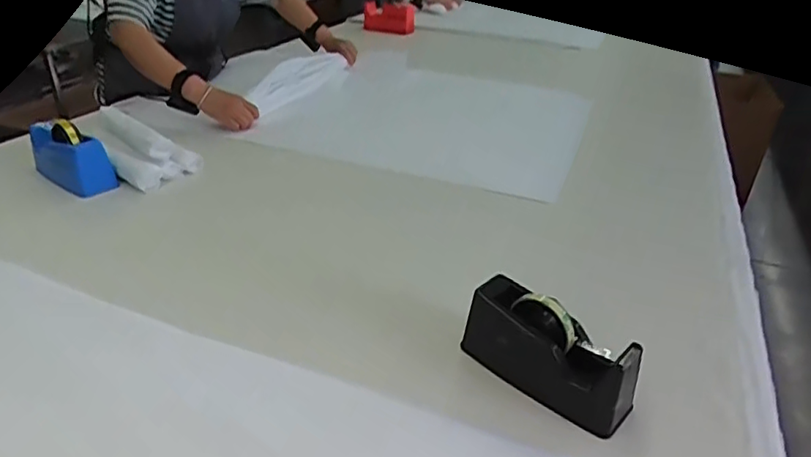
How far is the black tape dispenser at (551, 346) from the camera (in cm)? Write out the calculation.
Endpoints: (469, 311), (634, 398)
True size ≈ 21.8 cm
Apparent size = √((634 − 469)² + (398 − 311)²) = 187 px
Focal length ≈ 580 px
Distance from the camera = focal length × true size / apparent size = 580 × 21.8 / 187 = 67.6 cm
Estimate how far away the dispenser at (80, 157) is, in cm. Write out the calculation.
Endpoints: (29, 129), (119, 186)
True size ≈ 19.4 cm
Apparent size = √((119 − 29)² + (186 − 129)²) = 107 px
Distance from the camera = focal length × true size / apparent size = 580 × 19.4 / 107 = 105.2 cm
